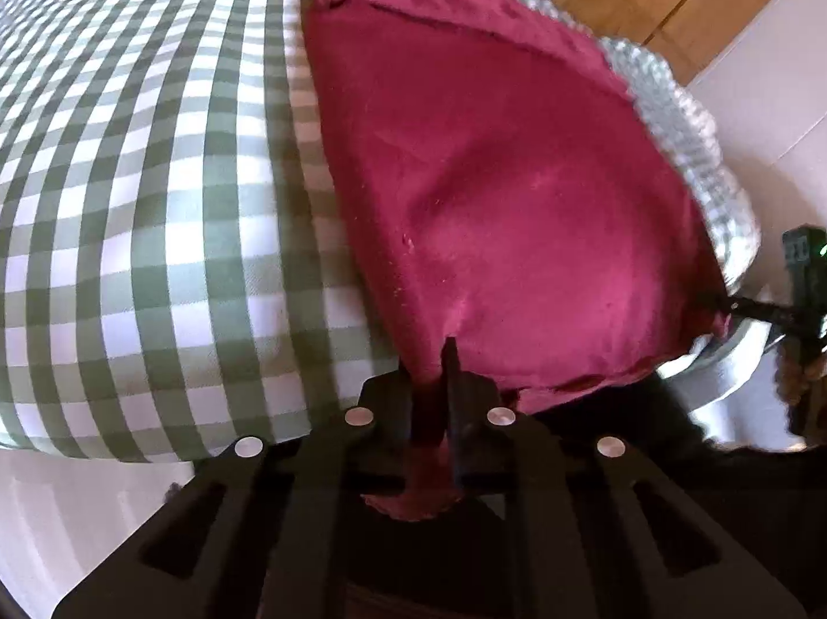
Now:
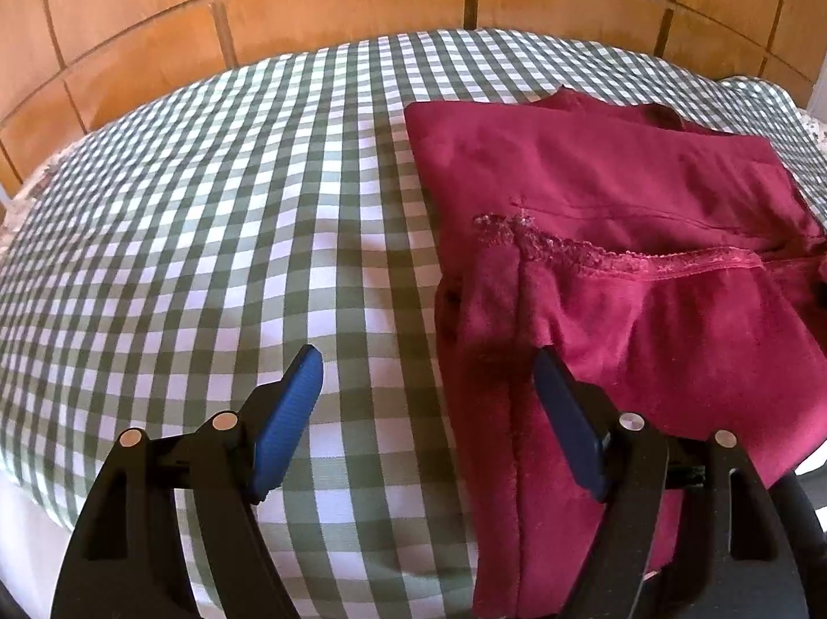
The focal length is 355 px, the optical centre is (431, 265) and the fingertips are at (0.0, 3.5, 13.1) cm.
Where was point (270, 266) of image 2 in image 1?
[144, 84]
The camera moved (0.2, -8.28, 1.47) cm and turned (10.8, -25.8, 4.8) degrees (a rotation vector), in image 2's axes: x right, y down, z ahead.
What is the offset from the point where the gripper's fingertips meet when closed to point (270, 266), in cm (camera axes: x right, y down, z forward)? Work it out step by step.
Match in image 1: (144, 84)
Lens distortion: too large to triangulate
Depth by eye ≈ 20.9 cm
Right of the camera ≈ -10.3 cm
Down from the camera ≈ 0.1 cm
Offset = (right, down, depth) - fingertips = (-10.3, 0.1, 20.9) - (0.0, 3.5, 13.1) = (-10.3, -3.4, 7.8) cm
Between the fingers? no
